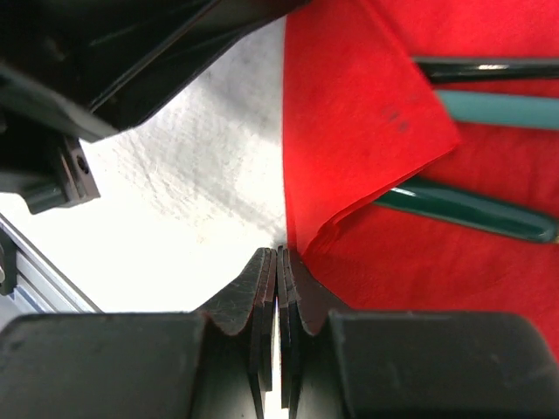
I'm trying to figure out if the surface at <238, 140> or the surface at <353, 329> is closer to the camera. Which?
surface at <353, 329>
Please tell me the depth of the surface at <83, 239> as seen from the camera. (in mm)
238
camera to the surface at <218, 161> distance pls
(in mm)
157
